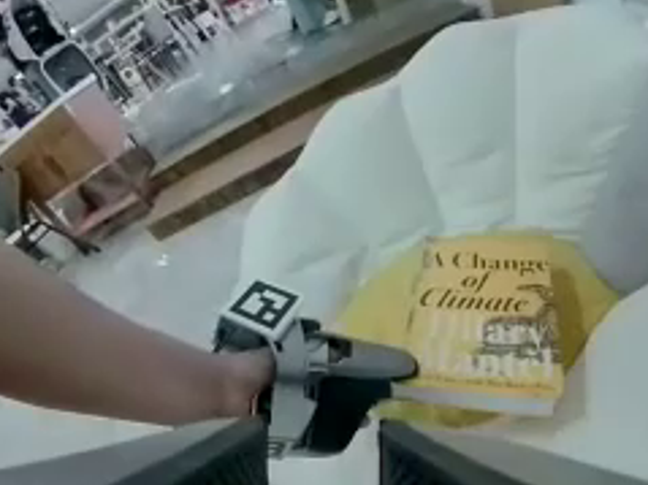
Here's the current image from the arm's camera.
### What would you say the width of the book at x=483, y=321 is? Answer in meters. Digits only.
0.177

